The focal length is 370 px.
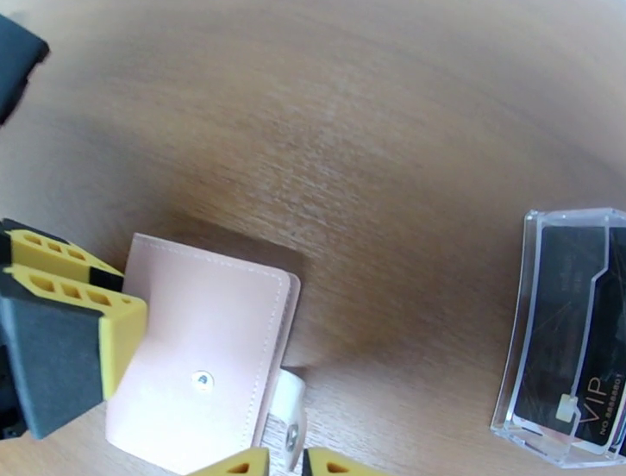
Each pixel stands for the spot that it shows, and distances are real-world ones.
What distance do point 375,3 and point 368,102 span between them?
0.219 ft

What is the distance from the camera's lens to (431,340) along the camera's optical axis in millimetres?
148

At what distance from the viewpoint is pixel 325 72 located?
0.160 metres

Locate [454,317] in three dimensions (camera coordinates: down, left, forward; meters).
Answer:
(0.034, -0.062, 0.148)

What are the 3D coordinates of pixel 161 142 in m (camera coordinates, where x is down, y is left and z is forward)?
(-0.048, 0.073, 0.163)

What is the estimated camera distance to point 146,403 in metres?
0.144

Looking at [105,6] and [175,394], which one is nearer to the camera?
[175,394]

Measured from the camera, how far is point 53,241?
131mm

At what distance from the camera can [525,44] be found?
0.156 metres

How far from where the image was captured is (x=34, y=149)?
171mm

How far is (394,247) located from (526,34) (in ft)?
0.516

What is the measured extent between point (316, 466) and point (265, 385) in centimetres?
7.6

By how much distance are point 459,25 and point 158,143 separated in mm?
171

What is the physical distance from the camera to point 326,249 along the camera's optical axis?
0.504 feet

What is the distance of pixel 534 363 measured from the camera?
0.130m

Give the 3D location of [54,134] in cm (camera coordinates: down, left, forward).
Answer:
(-6.7, 15.5, 17.0)

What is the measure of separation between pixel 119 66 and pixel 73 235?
10.0 cm

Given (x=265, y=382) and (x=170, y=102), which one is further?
(x=170, y=102)

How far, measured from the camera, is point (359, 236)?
153 mm

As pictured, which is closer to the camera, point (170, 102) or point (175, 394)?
point (175, 394)

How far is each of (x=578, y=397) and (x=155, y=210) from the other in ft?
0.666
